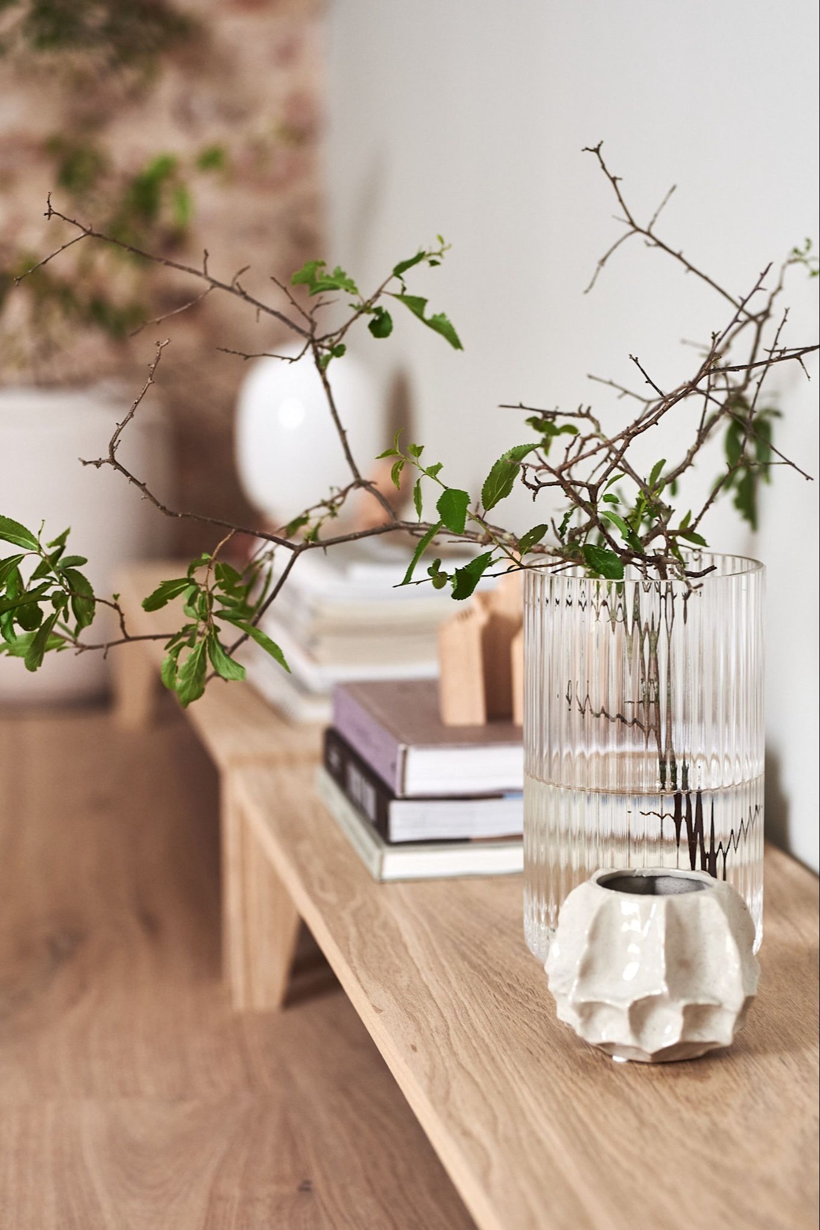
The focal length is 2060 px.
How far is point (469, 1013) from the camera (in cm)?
128.5
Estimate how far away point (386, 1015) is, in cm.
127.8
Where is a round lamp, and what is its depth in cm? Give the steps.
Pixel: (302, 431)
Edge pixels: (254, 506), (354, 357)
Size in the image = sqrt((354 - 254)^2 + (506 - 357)^2) = 179 px
Physical size: about 22.8 cm
Distance = focal length * physical size / size in the image = 2060 * 22.8 / 179 = 262.4 cm
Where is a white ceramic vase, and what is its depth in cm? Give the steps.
Pixel: (654, 963)
Edge pixels: (548, 958), (758, 968)
Size in the image = sqrt((758 - 548)^2 + (968 - 958)^2) = 210 px
Physical size: about 12.2 cm
Distance = focal length * physical size / size in the image = 2060 * 12.2 / 210 = 119.7 cm
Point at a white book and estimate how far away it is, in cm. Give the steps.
Pixel: (417, 852)
Edge pixels: (321, 798), (520, 870)
Size in the image = sqrt((520 - 321)^2 + (870 - 798)^2) = 212 px
Physical size: about 15.7 cm
Distance = focal length * physical size / size in the image = 2060 * 15.7 / 212 = 152.6 cm
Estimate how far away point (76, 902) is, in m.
2.146
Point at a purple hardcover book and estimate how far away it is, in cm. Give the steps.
Pixel: (424, 741)
Edge pixels: (333, 703), (523, 780)
Size in the image = sqrt((523 - 333)^2 + (780 - 703)^2) = 205 px
Physical size: about 15.4 cm
Distance = focal length * physical size / size in the image = 2060 * 15.4 / 205 = 154.8 cm
